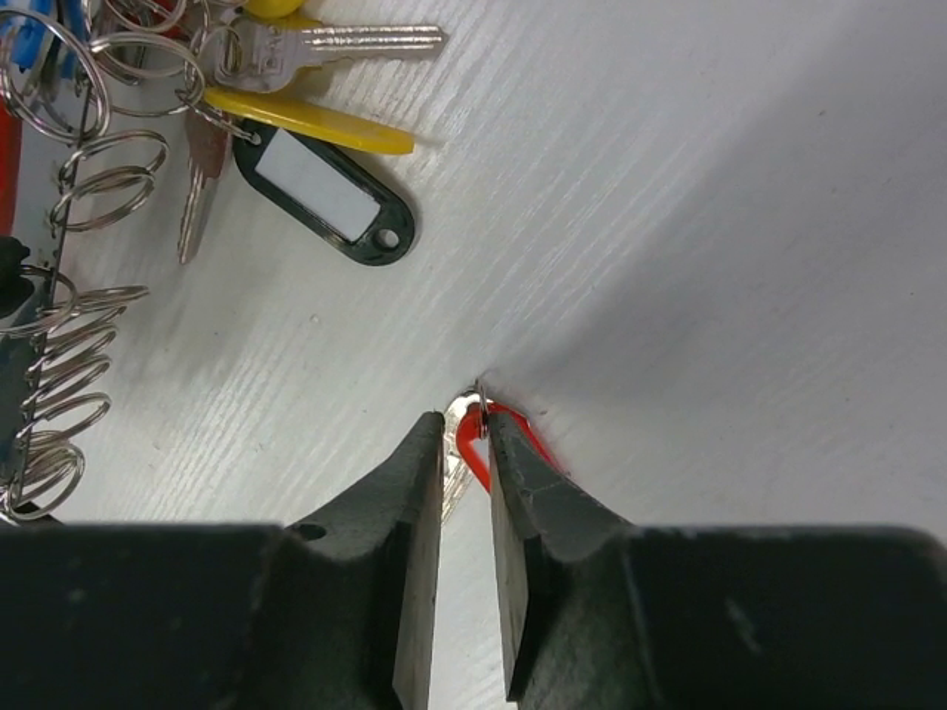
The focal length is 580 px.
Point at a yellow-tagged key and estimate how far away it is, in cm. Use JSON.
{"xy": [333, 126], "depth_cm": 12.7}
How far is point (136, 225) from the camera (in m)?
0.166
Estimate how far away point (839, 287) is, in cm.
13.0
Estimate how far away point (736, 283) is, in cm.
13.5
